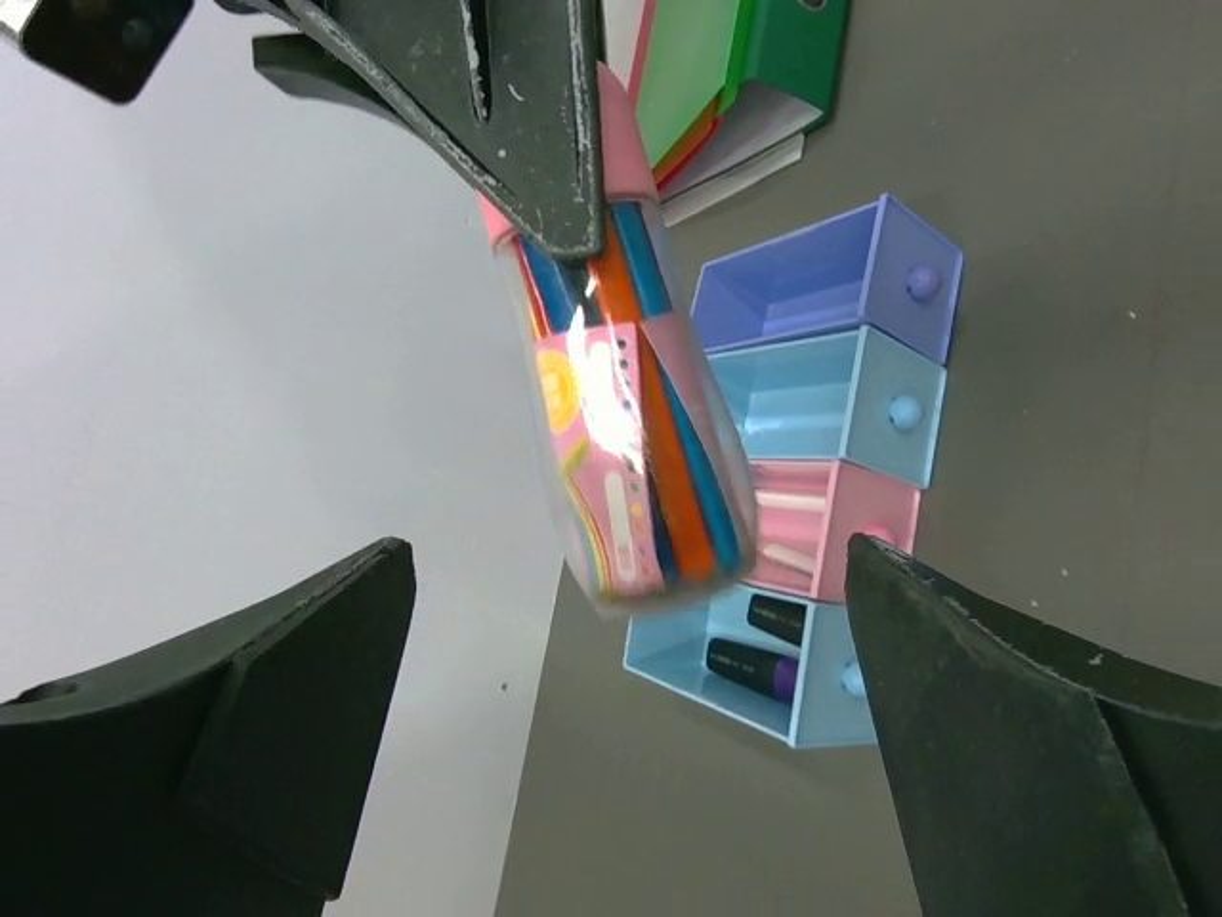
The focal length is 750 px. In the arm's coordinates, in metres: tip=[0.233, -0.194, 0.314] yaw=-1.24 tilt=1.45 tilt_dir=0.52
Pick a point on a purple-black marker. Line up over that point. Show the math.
Purple-black marker: pixel (770, 673)
Spot straight below the gripper: (719, 576)
Gap right in the picture ≈ -0.239 m (measured in the arm's xy plane; from this camera angle, the point appears right of the landing spot)
Gap up in the picture ≈ 0.045 m (measured in the arm's xy plane; from this camera angle, the point appears below the landing spot)
Picture right, in the arm's axes = (cos(yaw), sin(yaw)) = (cos(-1.24), sin(-1.24)) = (0.325, -0.946)
Picture up, in the arm's axes = (-sin(yaw), cos(yaw)) = (0.946, 0.325)
Move = gap right * picture right + gap up * picture up = -0.239 * (0.325, -0.946) + 0.045 * (0.946, 0.325) = (-0.035, 0.241) m
New position = tip + move = (0.233, -0.194) + (-0.035, 0.241) = (0.198, 0.047) m
Distance to move = sqrt((-0.035)^2 + 0.241^2) = 0.244 m
Lined up already (within 0.02 m)? 0.244 >= 0.02, so no
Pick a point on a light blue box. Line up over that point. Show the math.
Light blue box: pixel (854, 396)
Spot straight below the gripper: (719, 576)
Gap right in the picture ≈ -0.100 m (measured in the arm's xy plane; from this camera angle, the point appears right of the landing spot)
Gap up in the picture ≈ 0.161 m
Picture right, in the arm's axes = (cos(yaw), sin(yaw)) = (cos(-1.24), sin(-1.24)) = (0.325, -0.946)
Picture up, in the arm's axes = (-sin(yaw), cos(yaw)) = (0.946, 0.325)
Move = gap right * picture right + gap up * picture up = -0.100 * (0.325, -0.946) + 0.161 * (0.946, 0.325) = (0.120, 0.147) m
New position = tip + move = (0.233, -0.194) + (0.120, 0.147) = (0.353, -0.047) m
Distance to move = sqrt(0.120^2 + 0.147^2) = 0.190 m
Lined up already (within 0.02 m)? 0.190 >= 0.02, so no
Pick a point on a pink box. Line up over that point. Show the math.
Pink box: pixel (799, 501)
Spot straight below the gripper: (719, 576)
Gap right in the picture ≈ -0.201 m (measured in the arm's xy plane; from this camera angle, the point appears right of the landing spot)
Gap up in the picture ≈ 0.153 m
Picture right, in the arm's axes = (cos(yaw), sin(yaw)) = (cos(-1.24), sin(-1.24)) = (0.325, -0.946)
Picture up, in the arm's axes = (-sin(yaw), cos(yaw)) = (0.946, 0.325)
Move = gap right * picture right + gap up * picture up = -0.201 * (0.325, -0.946) + 0.153 * (0.946, 0.325) = (0.079, 0.240) m
New position = tip + move = (0.233, -0.194) + (0.079, 0.240) = (0.312, 0.046) m
Distance to move = sqrt(0.079^2 + 0.240^2) = 0.253 m
Lined up already (within 0.02 m)? 0.253 >= 0.02, so no
